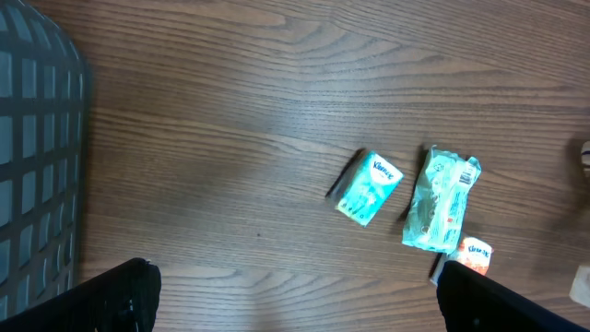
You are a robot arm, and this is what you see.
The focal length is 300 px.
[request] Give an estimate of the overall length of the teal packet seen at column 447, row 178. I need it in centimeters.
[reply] 11.6
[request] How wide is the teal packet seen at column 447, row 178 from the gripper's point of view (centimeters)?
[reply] 6.1
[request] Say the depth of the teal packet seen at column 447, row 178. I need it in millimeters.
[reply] 343
